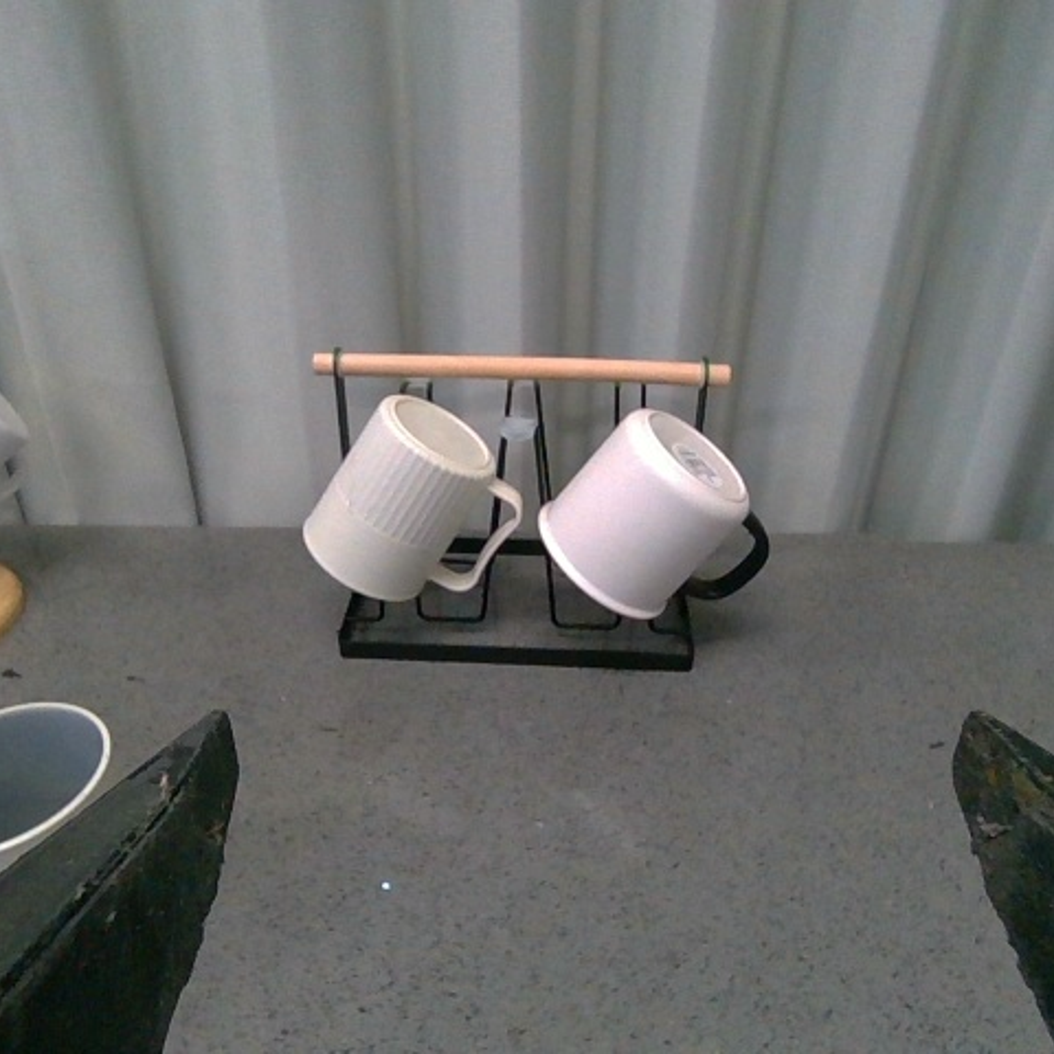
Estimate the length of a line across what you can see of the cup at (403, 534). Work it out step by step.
Actual size ≈ 11.5 cm
Opposite edges: (366, 593), (471, 429)
Size in the image = √((471 - 366)² + (593 - 429)²) = 195 px
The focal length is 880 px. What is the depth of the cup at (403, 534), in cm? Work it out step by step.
Distance from the camera = focal length · actual size / size in the image = 880 · 11.5 / 195 = 51.9 cm
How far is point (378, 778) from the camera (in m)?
0.471
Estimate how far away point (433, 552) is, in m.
0.510
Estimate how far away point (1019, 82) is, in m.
0.557
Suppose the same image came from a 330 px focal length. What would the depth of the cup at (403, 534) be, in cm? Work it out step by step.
Distance from the camera = focal length · actual size / size in the image = 330 · 11.5 / 195 = 19.5 cm
